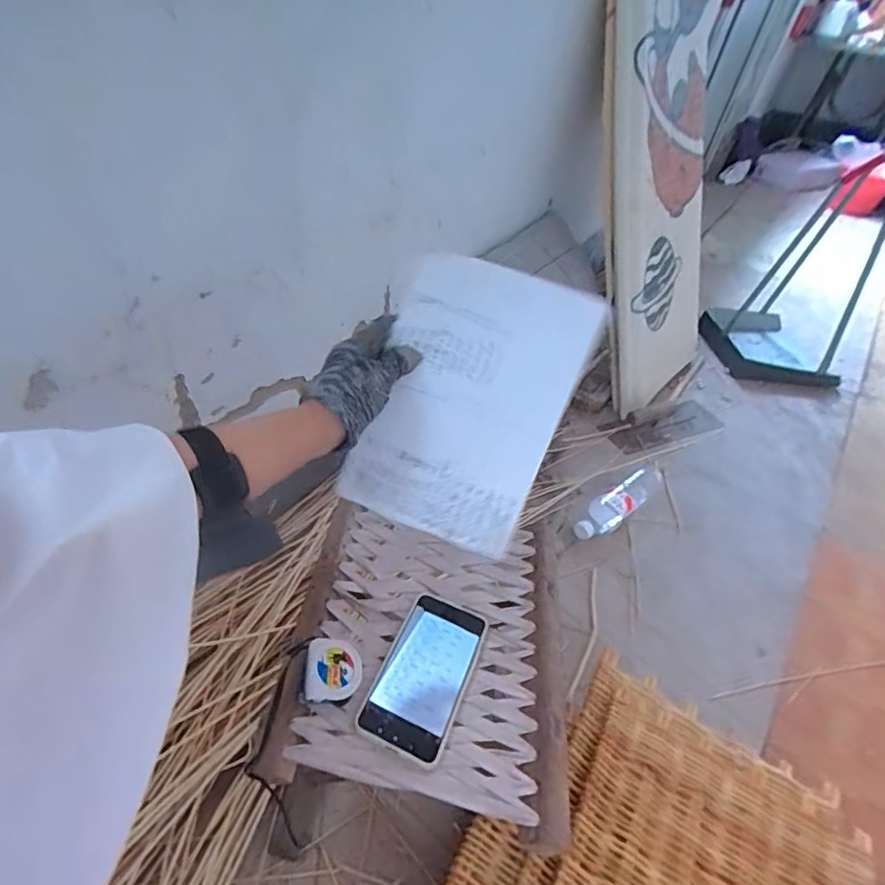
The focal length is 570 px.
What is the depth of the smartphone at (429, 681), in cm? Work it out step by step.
Edge pixels: (450, 604), (391, 749)
Actual span across the line of sight ≈ 15.0 cm
Span in the image = √((450 - 391)² + (749 - 604)²) = 157 px
Distance = focal length · actual span / span in the image = 570 · 15.0 / 157 = 54.5 cm
